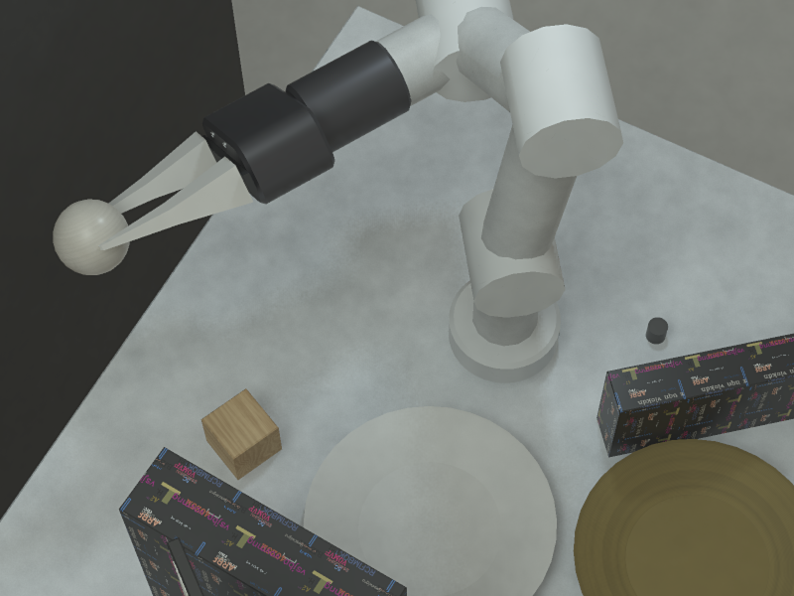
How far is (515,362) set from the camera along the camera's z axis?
4.908ft

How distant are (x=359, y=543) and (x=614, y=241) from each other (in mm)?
369

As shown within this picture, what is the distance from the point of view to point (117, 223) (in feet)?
4.259

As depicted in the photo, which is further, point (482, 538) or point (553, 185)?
point (482, 538)

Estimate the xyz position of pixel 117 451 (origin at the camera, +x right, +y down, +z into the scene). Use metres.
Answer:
(-0.238, 0.131, 1.497)

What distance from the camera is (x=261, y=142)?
1.281 m

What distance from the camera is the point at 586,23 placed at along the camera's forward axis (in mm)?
2596

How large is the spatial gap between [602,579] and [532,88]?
1.432 ft

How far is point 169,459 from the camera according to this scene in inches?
46.66

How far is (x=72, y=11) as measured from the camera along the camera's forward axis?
1.550 m

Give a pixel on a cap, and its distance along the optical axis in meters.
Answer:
(656, 331), 1.528 meters

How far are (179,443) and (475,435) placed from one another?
0.832 ft

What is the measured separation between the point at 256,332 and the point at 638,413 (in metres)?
0.351

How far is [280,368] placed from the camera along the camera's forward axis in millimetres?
1534

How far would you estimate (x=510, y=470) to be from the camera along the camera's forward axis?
1472 millimetres

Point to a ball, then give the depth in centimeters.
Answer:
(87,235), 128.4 centimeters

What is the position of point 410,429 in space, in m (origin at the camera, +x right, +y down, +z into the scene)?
(0.011, 0.112, 1.489)

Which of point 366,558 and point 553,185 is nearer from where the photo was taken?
point 553,185
